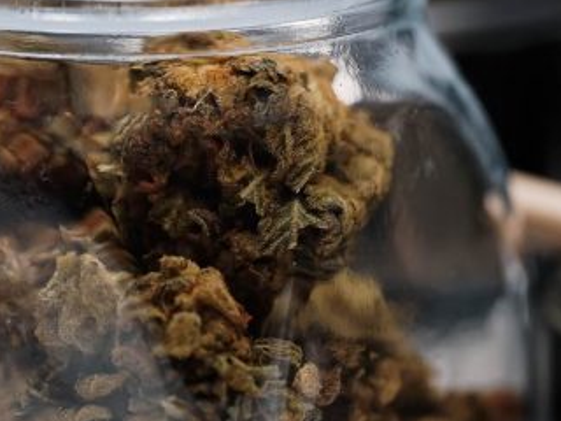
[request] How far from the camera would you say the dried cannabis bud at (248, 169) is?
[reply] 0.229 metres.
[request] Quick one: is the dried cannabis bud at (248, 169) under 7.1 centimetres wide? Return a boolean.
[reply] True
